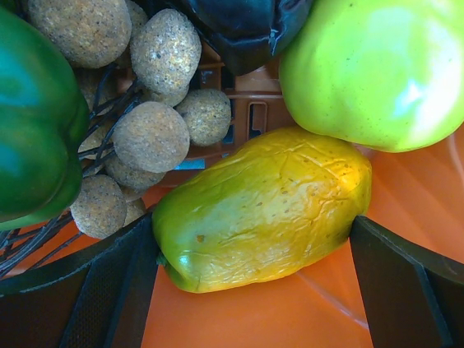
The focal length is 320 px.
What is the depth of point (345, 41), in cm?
10.3
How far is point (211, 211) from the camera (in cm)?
11.5
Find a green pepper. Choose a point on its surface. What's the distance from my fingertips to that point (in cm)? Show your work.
Where the fingertips would meet: pixel (256, 219), depth ≈ 14.9 cm
Green pepper: pixel (44, 113), depth ≈ 8.2 cm
Ahead = object depth - fingertip depth = 8.2 - 14.9 = -6.7 cm
Right of the fingertips ≈ -5.3 cm
Down from the fingertips ≈ -3.5 cm
Total distance = √(ahead² + right² + down²) = √((-6.7)² + (-5.3)² + (-3.5)²) = 9.2 cm
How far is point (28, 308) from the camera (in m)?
0.06
